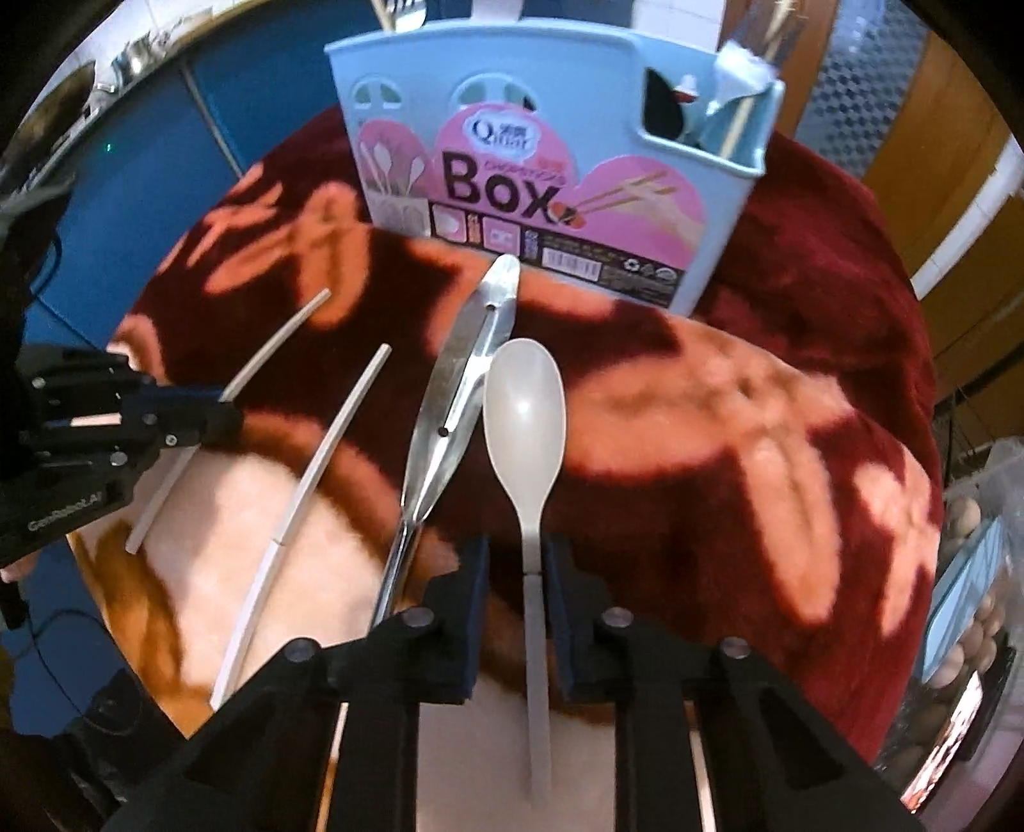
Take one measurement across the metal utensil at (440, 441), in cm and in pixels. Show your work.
Real size ~ 1.9 cm
Opposite edges: (413, 431), (464, 451)
Size in pixels = sqrt((464 - 413)**2 + (451 - 431)**2) = 55 px
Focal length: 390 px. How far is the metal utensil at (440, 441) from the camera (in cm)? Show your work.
Distance from the camera = focal length * real size / size in pixels = 390 * 1.9 / 55 = 13.5 cm
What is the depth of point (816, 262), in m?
0.16
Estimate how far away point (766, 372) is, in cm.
14.2
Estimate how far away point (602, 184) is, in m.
0.12
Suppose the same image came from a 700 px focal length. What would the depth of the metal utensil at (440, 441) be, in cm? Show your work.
Distance from the camera = focal length * real size / size in pixels = 700 * 1.9 / 55 = 24.2 cm
